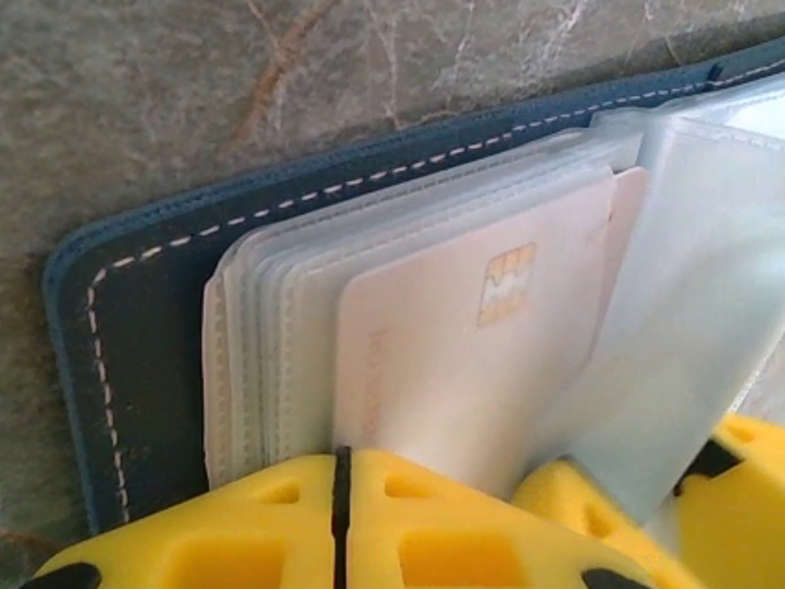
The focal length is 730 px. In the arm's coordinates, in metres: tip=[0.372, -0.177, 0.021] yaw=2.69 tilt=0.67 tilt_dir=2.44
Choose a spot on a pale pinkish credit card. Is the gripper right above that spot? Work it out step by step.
Pale pinkish credit card: pixel (485, 326)
Going straight down, the gripper lands at: (293, 437)
Offset right in the picture ≈ 0.024 m
Offset up in the picture ≈ 0.015 m
Picture right, in the arm's axes = (cos(yaw), sin(yaw)) = (cos(2.69), sin(2.69)) = (-0.900, 0.436)
Picture up, in the arm's axes = (-sin(yaw), cos(yaw)) = (-0.436, -0.900)
Move = offset right * picture right + offset up * picture up = 0.024 * (-0.900, 0.436) + 0.015 * (-0.436, -0.900) = (-0.028, -0.003) m
Goal = tip + move = (0.372, -0.177) + (-0.028, -0.003) = (0.344, -0.180) m
Distance to move = sqrt((-0.028)^2 + (-0.003)^2) = 0.028 m
Lined up (within 0.02 m)? 0.028 >= 0.02, so no
